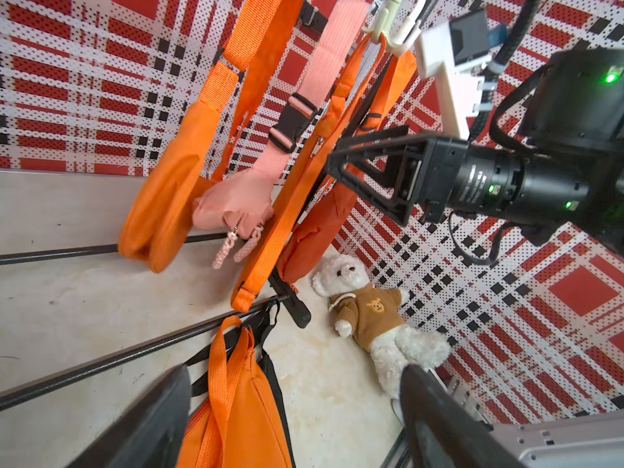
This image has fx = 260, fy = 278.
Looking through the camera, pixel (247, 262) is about 0.406 m away.
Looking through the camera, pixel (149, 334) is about 0.376 m away.
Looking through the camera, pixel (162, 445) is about 0.078 m away.
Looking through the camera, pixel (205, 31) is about 0.505 m away.
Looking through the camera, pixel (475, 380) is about 0.679 m away.
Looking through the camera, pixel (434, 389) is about 0.080 m away.
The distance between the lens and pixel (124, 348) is 0.347 m.
